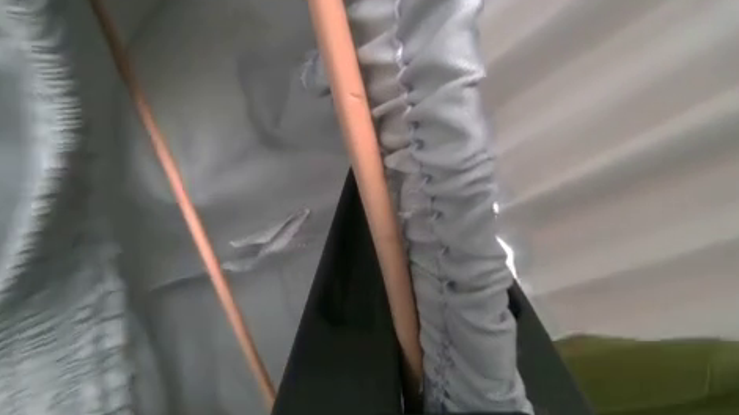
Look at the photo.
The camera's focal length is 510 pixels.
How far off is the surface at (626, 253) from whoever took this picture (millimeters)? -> 1233
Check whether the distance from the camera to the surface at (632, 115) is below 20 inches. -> No
